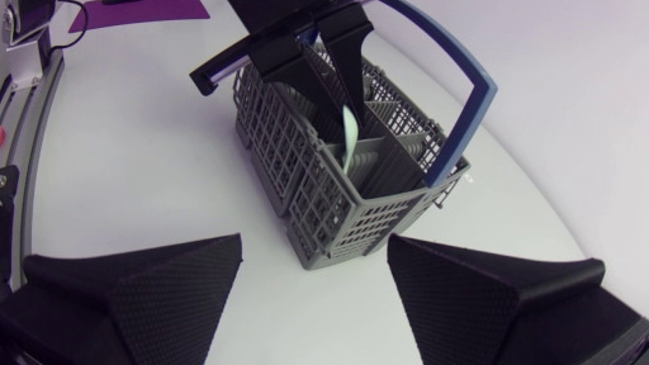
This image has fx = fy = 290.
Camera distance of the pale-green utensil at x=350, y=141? About 21cm
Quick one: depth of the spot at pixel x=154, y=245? About 22cm
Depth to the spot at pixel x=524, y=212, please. About 47cm
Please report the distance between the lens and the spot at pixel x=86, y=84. About 30cm
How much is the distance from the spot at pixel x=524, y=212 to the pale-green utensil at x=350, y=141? About 47cm
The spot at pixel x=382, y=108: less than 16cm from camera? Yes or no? No
